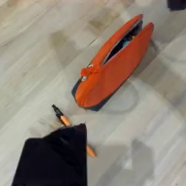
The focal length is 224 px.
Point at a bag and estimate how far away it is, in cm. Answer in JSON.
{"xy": [114, 61], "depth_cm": 43.1}
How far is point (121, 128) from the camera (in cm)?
49.5
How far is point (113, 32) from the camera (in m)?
0.543
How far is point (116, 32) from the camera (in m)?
0.452
